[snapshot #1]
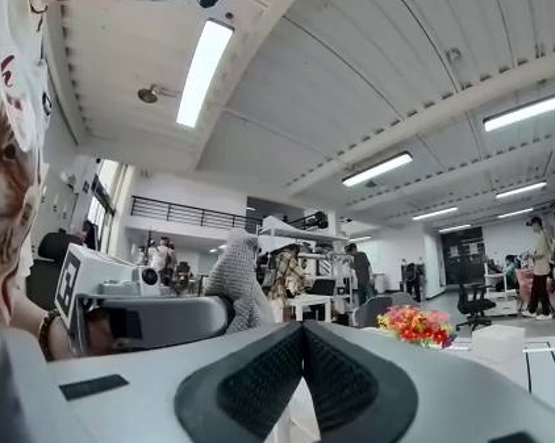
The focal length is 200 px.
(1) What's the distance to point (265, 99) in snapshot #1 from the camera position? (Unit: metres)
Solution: It's 2.11 m away.
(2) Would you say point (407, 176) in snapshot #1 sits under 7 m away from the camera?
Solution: Yes
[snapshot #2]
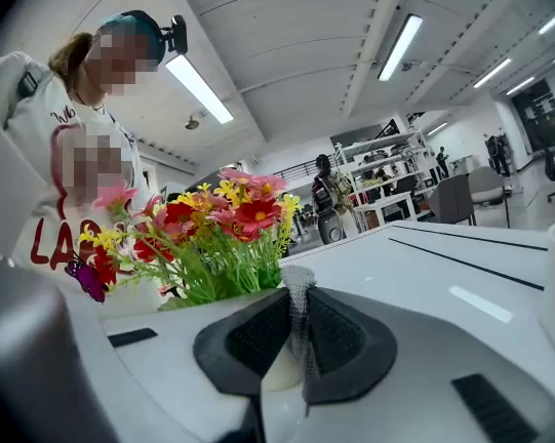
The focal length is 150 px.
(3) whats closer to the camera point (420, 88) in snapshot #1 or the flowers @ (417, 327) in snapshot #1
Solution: The flowers @ (417, 327) in snapshot #1, it seems.
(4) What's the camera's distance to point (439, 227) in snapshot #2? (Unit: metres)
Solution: It's roughly 0.25 m from the lens.
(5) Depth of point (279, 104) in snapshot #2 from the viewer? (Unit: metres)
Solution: 2.40 m or so.
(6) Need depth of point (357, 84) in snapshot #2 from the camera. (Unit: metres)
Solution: 1.92 m or so.
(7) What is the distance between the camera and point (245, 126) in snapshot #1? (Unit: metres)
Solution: Depth: 2.59 m.
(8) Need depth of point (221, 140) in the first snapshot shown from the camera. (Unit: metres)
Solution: Depth: 2.90 m.
